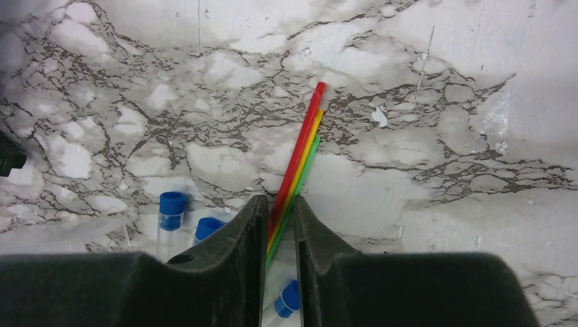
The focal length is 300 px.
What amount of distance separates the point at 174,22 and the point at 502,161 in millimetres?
170

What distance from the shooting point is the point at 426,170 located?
0.139 meters

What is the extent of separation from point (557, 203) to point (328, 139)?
0.351 feet

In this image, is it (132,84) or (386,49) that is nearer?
(386,49)

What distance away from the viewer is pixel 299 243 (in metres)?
0.089

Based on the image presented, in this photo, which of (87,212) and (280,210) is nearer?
(280,210)

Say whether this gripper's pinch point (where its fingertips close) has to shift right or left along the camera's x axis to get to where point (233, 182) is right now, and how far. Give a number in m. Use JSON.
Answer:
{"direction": "left", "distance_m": 0.025}

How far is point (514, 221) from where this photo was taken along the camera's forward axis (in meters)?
0.136

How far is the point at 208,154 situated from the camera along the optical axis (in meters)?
0.156

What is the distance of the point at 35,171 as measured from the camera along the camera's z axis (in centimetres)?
17.7

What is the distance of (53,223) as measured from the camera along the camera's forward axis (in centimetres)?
18.1

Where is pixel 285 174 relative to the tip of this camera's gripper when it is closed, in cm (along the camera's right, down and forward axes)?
(0.3, -1.4, 0.1)

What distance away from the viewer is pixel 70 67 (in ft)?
0.529

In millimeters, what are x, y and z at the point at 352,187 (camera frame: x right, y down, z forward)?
(30, 11, 146)

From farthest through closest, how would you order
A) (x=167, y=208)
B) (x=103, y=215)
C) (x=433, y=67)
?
1. (x=103, y=215)
2. (x=167, y=208)
3. (x=433, y=67)

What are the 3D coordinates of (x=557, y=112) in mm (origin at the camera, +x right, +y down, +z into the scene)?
(115, -23, 126)

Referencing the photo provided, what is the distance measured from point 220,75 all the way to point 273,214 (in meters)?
0.076

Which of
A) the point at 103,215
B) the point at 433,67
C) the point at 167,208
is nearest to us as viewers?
the point at 433,67

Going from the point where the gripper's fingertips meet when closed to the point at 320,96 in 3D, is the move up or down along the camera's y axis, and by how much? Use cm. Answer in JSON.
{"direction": "up", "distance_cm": 5.1}

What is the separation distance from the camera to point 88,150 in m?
0.168

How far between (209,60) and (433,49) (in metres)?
0.105

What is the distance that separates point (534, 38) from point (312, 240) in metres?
0.127

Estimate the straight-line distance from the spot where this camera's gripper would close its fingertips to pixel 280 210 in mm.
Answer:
6

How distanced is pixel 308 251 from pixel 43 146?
18.1 centimetres

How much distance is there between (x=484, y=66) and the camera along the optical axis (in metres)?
0.128

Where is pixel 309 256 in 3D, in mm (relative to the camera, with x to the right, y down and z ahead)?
(5, 23, 76)

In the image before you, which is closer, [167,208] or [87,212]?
[167,208]
